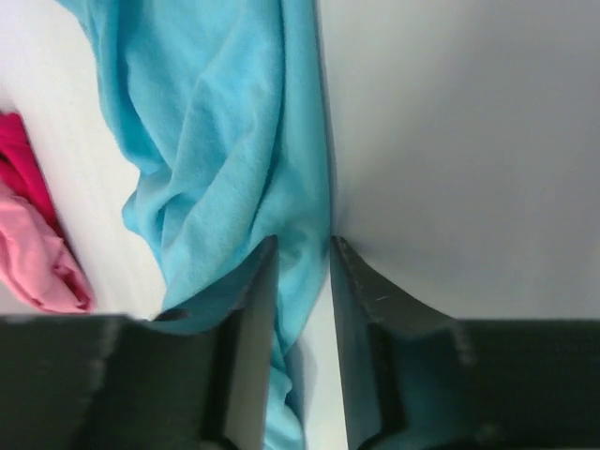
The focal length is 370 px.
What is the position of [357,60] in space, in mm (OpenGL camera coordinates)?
(18, 55, -120)

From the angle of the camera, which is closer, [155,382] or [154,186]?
[155,382]

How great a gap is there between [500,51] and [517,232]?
4.9cm

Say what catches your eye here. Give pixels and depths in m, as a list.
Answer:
- turquoise cloth [217, 141]: 0.161 m

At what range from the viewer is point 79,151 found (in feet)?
1.141

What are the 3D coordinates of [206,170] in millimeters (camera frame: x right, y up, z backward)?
(-44, 26, -165)

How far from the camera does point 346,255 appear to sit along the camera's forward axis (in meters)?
0.122

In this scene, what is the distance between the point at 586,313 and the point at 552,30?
7.5 cm

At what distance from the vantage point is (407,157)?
121 millimetres

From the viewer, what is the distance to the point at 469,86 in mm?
101

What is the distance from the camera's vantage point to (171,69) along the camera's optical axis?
172mm

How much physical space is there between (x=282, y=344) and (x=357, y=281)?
0.368ft

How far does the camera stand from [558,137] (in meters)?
0.091

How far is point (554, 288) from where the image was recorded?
4.09 inches

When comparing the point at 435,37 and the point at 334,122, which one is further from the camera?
the point at 334,122

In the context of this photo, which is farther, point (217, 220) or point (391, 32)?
point (217, 220)

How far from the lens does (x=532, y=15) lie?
8.6cm

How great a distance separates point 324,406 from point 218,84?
17.3cm
